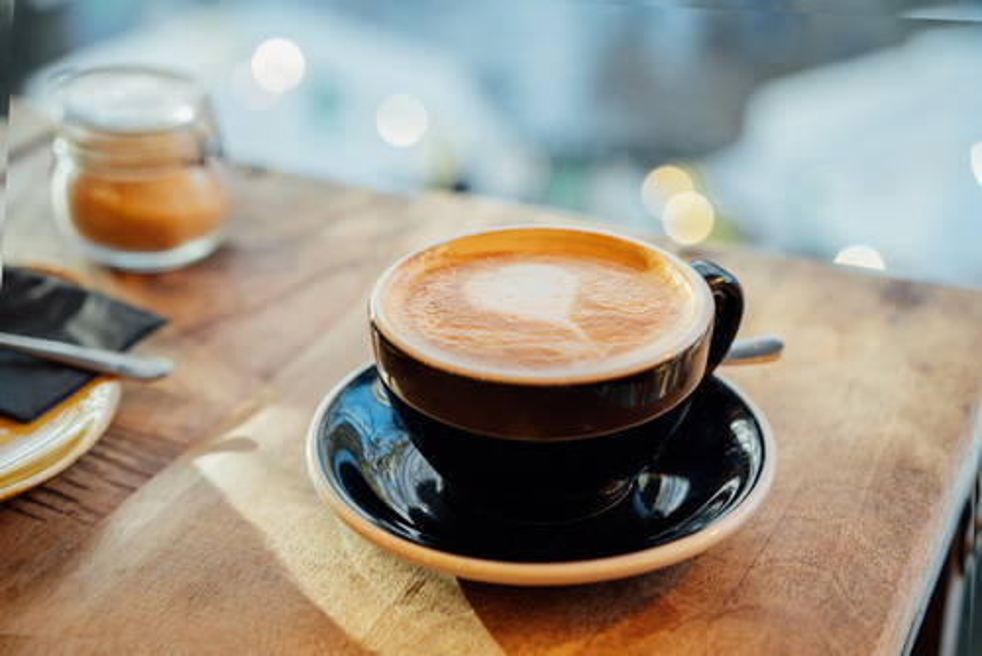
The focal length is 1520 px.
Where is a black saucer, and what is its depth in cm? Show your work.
Location: (560, 550)
Opposite edges: (321, 492), (761, 499)
Size in pixels = sqrt((761 - 321)**2 + (499 - 492)**2) = 440 px
Actual size ~ 14.4 cm
Distance from the camera = focal length * actual size / size in pixels = 1520 * 14.4 / 440 = 49.7 cm
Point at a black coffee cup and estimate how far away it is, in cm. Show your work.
Location: (539, 409)
Opposite edges: (405, 421), (731, 342)
Size in pixels = sqrt((731 - 405)**2 + (421 - 342)**2) = 335 px
Actual size ~ 10.5 cm
Distance from the camera = focal length * actual size / size in pixels = 1520 * 10.5 / 335 = 47.6 cm
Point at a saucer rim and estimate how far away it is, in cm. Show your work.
Location: (543, 570)
Opposite edges: (319, 495), (743, 523)
Size in pixels = sqrt((743 - 319)**2 + (523 - 495)**2) = 425 px
Actual size ~ 12.7 cm
Distance from the camera = focal length * actual size / size in pixels = 1520 * 12.7 / 425 = 45.4 cm
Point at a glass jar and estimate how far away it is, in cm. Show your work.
Location: (138, 167)
Opposite edges: (107, 69), (169, 268)
Size in pixels = sqrt((169 - 107)**2 + (268 - 69)**2) = 208 px
Actual size ~ 9.6 cm
Distance from the camera = focal length * actual size / size in pixels = 1520 * 9.6 / 208 = 70.2 cm
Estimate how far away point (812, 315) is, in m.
0.672
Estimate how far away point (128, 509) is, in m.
0.534
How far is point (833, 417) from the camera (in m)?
0.588
